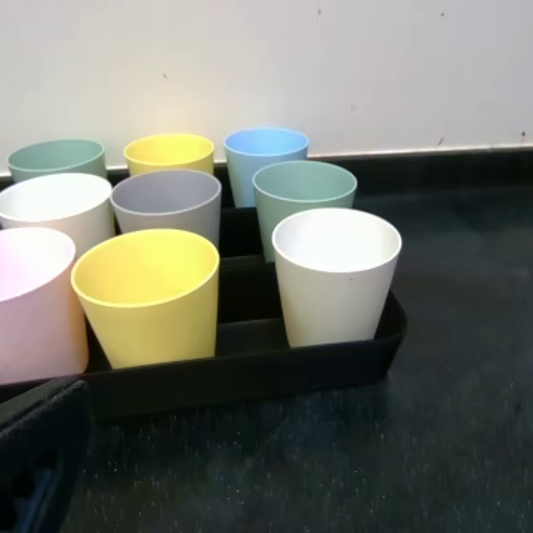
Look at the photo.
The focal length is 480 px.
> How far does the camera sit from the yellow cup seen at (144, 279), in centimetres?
Approximately 29.5 cm.
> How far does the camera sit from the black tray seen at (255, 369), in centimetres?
Approximately 27.3 cm.
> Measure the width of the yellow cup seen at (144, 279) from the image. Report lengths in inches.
That'd be about 2.6 in.
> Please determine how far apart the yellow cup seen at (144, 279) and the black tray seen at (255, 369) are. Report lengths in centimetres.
Approximately 8.9 cm.
